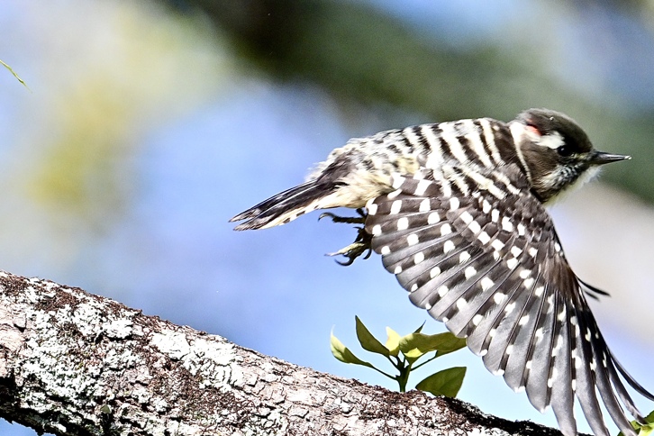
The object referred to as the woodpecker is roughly fifteen centimetres long.
